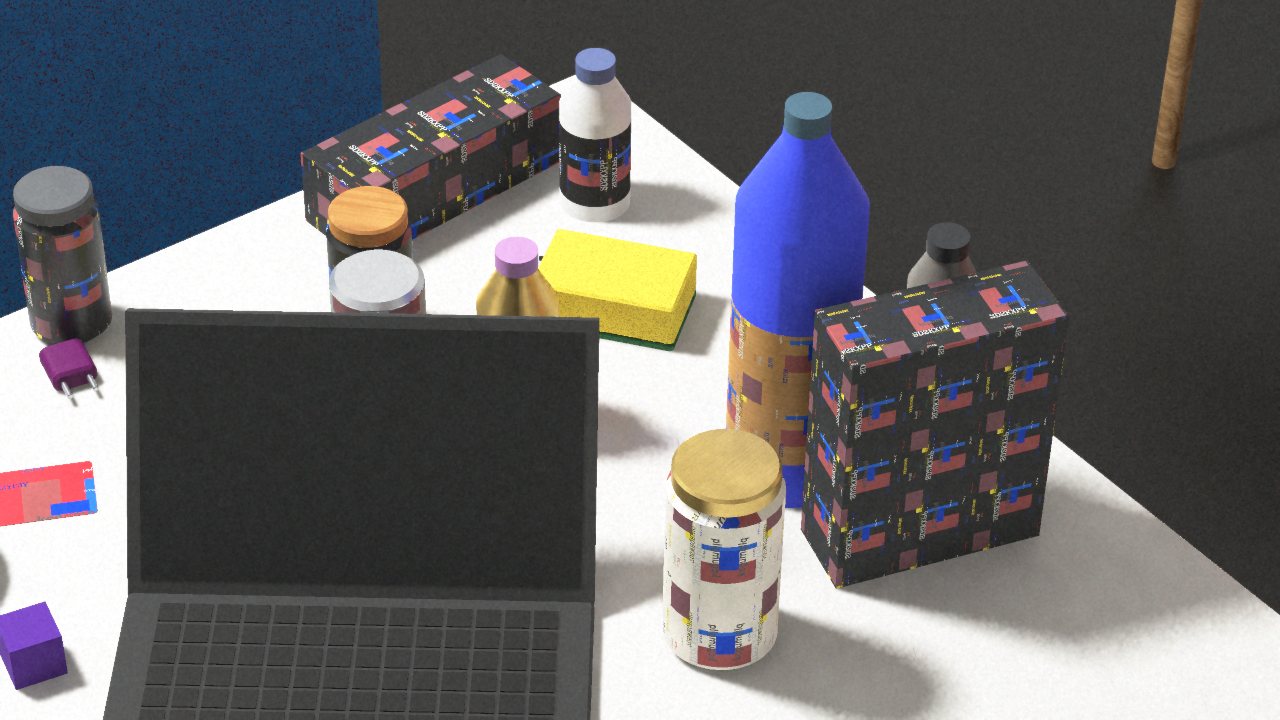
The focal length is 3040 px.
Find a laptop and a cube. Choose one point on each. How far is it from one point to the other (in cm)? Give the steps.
Laptop: pixel (358, 516), depth ≈ 200.9 cm
Cube: pixel (31, 645), depth ≈ 195.0 cm
Offset in the image plane ≈ 21.9 cm
Depth offset = 200.9 − 195.0 = 5.9 cm
Straight-line distance = √(offset in the image plane² + depth offset²) = √(21.9² + 5.9²) = 22.7 cm
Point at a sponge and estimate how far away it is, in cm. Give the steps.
Position in the image: (622, 286)
Edge pixels: (606, 339), (624, 240)
Apparent size = √((624 − 606)² + (339 − 240)²) = 101 px
Physical size ≈ 7.9 cm
Depth = focal length × physical size ÷ apparent size = 3040 × 7.9 ÷ 101 = 237.8 cm
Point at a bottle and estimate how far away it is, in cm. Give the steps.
Position in the image: (790, 277)
Edge pixels: (731, 296), (846, 302)
Apparent size = √((846 − 731)² + (302 − 296)²) = 115 px
Physical size ≈ 7.7 cm
Depth = focal length × physical size ÷ apparent size = 3040 × 7.7 ÷ 115 = 203.5 cm
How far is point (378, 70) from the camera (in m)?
2.845
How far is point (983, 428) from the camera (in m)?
1.998
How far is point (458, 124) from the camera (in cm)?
232.7
